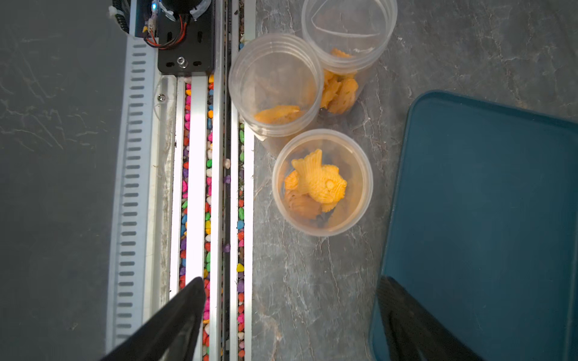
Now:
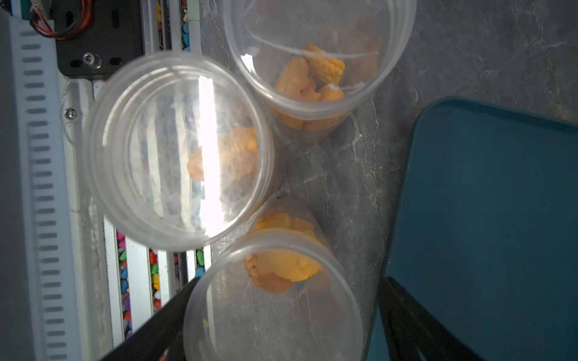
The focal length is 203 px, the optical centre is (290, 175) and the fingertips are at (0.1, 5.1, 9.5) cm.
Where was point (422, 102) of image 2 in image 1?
[414, 95]
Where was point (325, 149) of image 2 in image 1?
[343, 128]
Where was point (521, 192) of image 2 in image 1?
[496, 162]
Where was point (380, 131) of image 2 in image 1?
[383, 115]
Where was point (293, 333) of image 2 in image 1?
[316, 272]
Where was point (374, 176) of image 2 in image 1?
[380, 148]
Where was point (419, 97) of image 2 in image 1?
[412, 92]
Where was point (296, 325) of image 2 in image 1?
[319, 264]
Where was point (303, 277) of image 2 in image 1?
[329, 201]
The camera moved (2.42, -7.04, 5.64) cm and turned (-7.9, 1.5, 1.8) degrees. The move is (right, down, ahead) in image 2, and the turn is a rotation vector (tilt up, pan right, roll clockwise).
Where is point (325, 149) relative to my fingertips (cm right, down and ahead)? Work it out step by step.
In image 1: (343, 128)
Lens distortion: small
Corrected for the turn = (343, 128) rotated by (7.9, -1.5, -1.8) degrees = (338, 96)
Parallax in y = 96 - 149 = -53 px
Pixels from centre = 96 - 175 = -79 px
Depth = (focal length * move down - pixels from centre * move ahead) / parallax = (203 * (-7.04) - (-79) * 5.64) / (-53) = (-1429.12 - (-445.56)) / (-53) = -983.56 / (-53) = 18.6 cm
Right of the camera ≈ 3.2 cm
Down from the camera ≈ -2.2 cm
Offset = (right, down, depth) - fingertips = (3.2, -2.2, 18.6) - (0.1, 5.1, 9.5) = (3.1, -7.3, 9.1) cm
Would closing now pinch that exact spot? no
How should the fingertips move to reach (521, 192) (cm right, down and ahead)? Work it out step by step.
In image 1: (496, 162)
Lens distortion: small
Corrected for the turn = (496, 162) rotated by (7.9, -1.5, -1.8) degrees = (489, 128)
Parallax in y = 128 - 192 = -64 px
Pixels from centre = 128 - 175 = -47 px
Depth = (focal length * move down - pixels from centre * move ahead) / parallax = (203 * (-7.04) - (-47) * 5.64) / (-64) = (-1429.12 - (-265.08)) / (-64) = -1164.04 / (-64) = 18.2 cm
Right of the camera ≈ 20.8 cm
Down from the camera ≈ 1.4 cm
Offset = (right, down, depth) - fingertips = (20.8, 1.4, 18.2) - (0.1, 5.1, 9.5) = (20.7, -3.7, 8.7) cm
Would closing now pinch that exact spot? no
